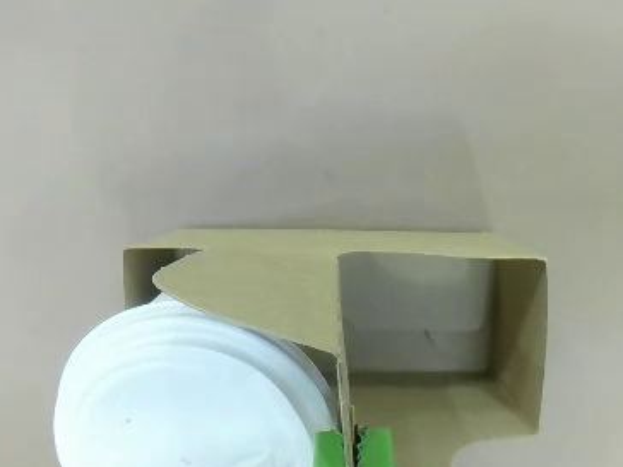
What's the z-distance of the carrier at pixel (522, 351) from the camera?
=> 12.3 inches
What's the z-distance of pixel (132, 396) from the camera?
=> 7.3 inches
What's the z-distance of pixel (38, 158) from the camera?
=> 13.6 inches
